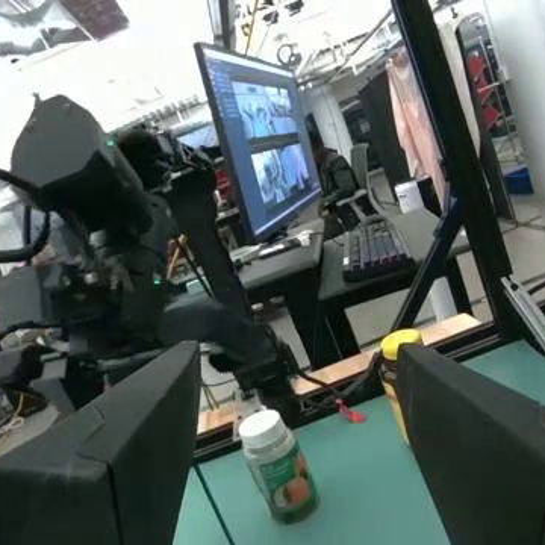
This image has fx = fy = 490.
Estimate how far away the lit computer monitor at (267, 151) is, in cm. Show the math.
Actual size ≈ 41.4 cm
Endpoints: (242, 55), (287, 223)
Size in pixels = sqrt((287 - 242)^2 + (223 - 55)^2) = 174 px
Distance from the camera = focal length * actual size / size in pixels = 490 * 41.4 / 174 = 116.6 cm
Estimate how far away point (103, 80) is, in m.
4.517
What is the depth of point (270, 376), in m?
0.707
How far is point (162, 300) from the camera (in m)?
0.338
